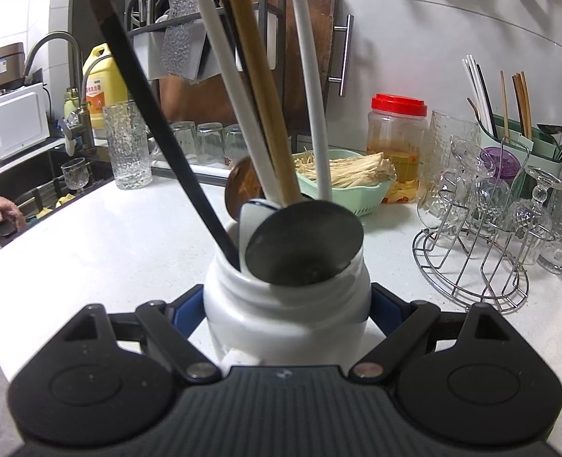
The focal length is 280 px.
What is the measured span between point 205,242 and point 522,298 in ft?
1.289

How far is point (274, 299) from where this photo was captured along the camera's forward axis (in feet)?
0.297

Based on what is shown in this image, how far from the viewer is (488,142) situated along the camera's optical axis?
1.034ft

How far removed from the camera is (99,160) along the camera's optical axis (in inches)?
24.96

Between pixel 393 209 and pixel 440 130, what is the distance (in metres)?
0.142

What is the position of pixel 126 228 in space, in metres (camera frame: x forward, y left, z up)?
(0.356, 0.216, -0.002)

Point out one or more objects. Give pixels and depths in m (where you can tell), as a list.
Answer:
- dark metal ladle [304, 244]
- white jar [287, 309]: 0.092 m

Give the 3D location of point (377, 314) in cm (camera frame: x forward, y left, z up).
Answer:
(11.5, -4.2, -3.8)

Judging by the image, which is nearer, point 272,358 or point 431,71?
point 272,358

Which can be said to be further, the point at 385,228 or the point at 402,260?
the point at 385,228

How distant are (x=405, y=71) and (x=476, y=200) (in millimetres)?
274

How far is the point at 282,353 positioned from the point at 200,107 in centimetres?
53.3

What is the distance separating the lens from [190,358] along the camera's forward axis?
62 millimetres

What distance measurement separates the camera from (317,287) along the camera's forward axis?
93 millimetres

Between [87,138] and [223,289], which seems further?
[87,138]

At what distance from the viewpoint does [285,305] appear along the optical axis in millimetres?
91

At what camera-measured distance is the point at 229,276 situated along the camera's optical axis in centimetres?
9.6

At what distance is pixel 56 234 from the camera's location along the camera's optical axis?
13.29 inches
